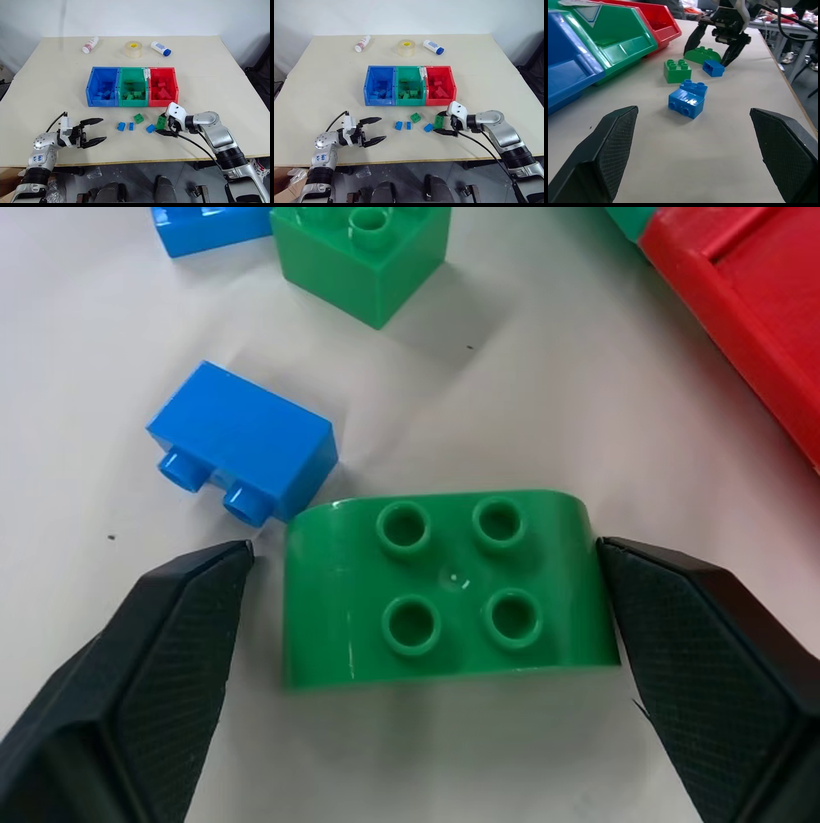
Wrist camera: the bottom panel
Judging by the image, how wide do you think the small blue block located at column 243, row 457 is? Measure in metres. 0.022 metres.
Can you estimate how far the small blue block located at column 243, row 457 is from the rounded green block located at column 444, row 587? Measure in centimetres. 4.5 centimetres.
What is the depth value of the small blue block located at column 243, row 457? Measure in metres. 0.096 metres.
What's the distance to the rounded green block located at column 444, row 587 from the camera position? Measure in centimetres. 8.3 centimetres.
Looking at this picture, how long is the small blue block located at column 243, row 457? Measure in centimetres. 3.4 centimetres.
